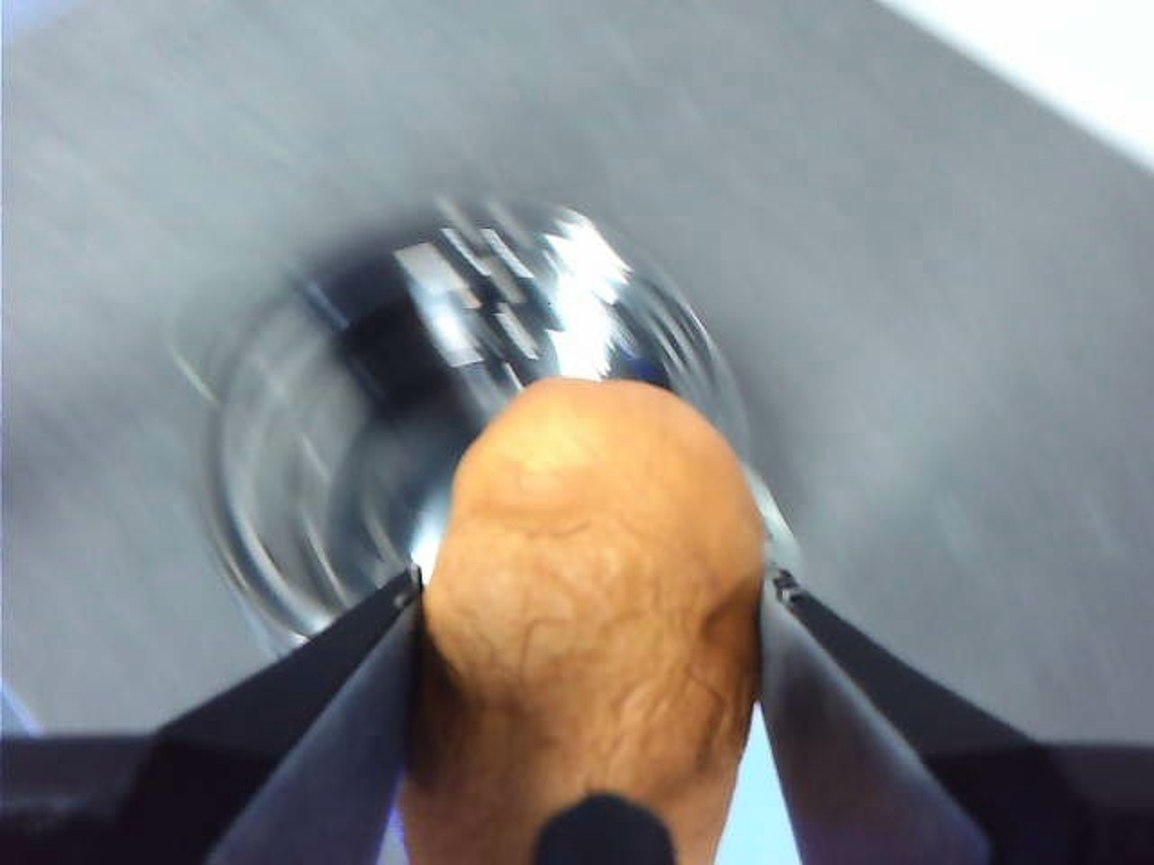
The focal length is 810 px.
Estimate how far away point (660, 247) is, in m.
0.552
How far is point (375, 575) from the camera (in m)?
0.417
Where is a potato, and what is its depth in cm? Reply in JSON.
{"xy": [590, 656], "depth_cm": 9.9}
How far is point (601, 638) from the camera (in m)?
0.100
